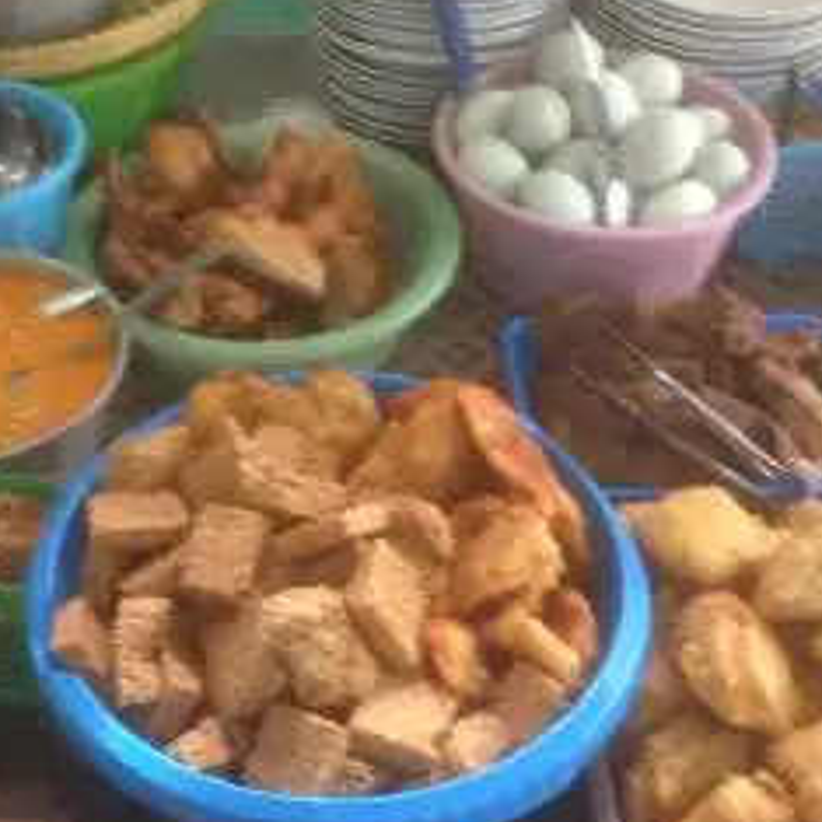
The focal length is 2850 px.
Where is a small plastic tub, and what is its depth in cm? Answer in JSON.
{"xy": [348, 816], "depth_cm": 155.8}
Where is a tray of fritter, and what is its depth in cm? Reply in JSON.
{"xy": [788, 729], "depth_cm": 165.9}
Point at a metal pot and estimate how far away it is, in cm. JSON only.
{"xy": [19, 456], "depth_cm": 175.6}
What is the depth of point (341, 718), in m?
1.617
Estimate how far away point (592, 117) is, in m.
1.984
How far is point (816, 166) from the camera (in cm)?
202.7
